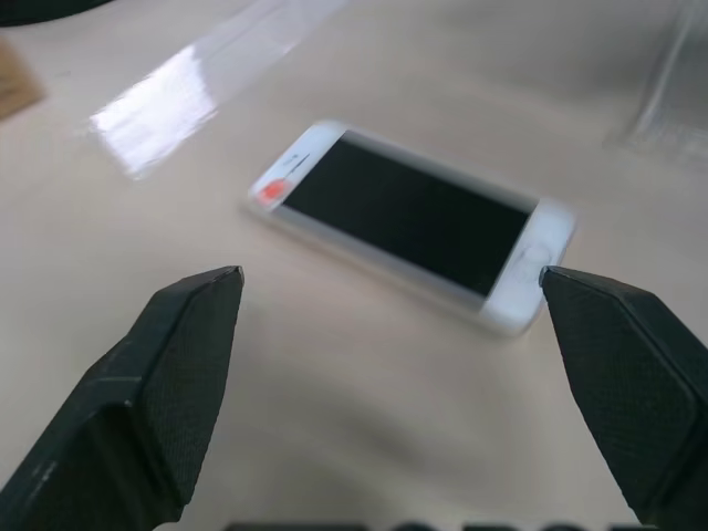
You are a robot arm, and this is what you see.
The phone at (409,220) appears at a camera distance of 0.156 metres.
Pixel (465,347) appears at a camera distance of 0.130 metres.
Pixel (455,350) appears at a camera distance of 0.130 metres.
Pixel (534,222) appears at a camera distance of 0.153 metres.
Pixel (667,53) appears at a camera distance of 0.206 metres.
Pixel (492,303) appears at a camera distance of 0.136 metres.
